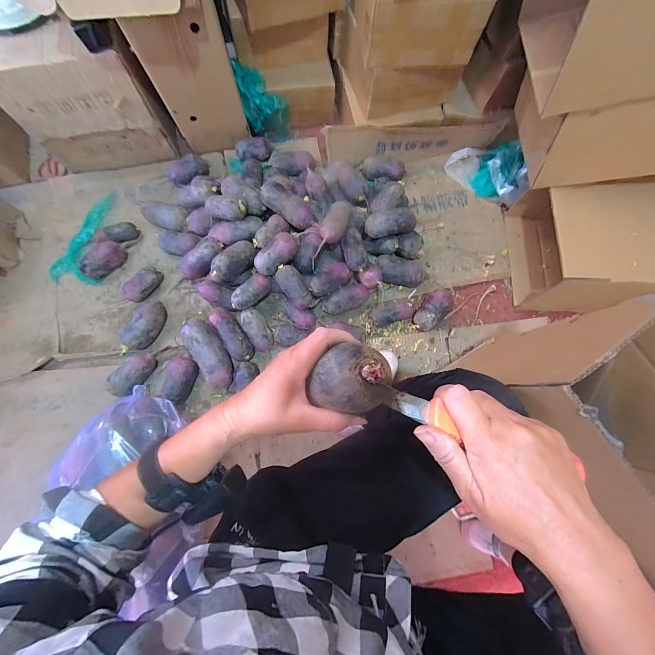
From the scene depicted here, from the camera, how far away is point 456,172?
957mm

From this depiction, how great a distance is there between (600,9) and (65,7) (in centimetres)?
84.1

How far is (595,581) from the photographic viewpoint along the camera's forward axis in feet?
0.589

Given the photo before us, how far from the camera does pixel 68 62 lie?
0.623 metres

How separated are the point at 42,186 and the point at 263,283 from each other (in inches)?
27.83

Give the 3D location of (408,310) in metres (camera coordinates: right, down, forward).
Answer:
(0.222, -0.046, 0.816)

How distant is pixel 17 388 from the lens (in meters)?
0.743

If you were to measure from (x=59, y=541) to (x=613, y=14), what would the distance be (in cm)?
92.0

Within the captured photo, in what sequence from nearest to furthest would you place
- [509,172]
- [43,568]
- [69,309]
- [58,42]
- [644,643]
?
[644,643]
[43,568]
[58,42]
[69,309]
[509,172]

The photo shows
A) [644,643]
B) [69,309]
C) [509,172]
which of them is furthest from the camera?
[509,172]

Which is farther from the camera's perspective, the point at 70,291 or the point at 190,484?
the point at 70,291

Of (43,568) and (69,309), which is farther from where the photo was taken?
(69,309)

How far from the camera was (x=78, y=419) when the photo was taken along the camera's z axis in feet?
2.485

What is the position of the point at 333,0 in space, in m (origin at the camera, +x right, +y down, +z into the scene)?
(0.015, -0.831, 0.760)

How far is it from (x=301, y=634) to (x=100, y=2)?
91.8cm

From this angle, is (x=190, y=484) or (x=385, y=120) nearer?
(x=190, y=484)

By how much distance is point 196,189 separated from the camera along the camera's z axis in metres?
0.796

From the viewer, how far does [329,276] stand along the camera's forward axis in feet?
2.500

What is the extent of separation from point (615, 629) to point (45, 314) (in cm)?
111.1

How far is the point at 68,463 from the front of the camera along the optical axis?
1.894 feet

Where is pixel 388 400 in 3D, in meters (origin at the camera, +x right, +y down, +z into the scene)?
(0.047, 0.057, 0.234)

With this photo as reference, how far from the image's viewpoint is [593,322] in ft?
1.468

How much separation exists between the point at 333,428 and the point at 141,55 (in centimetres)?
85.3
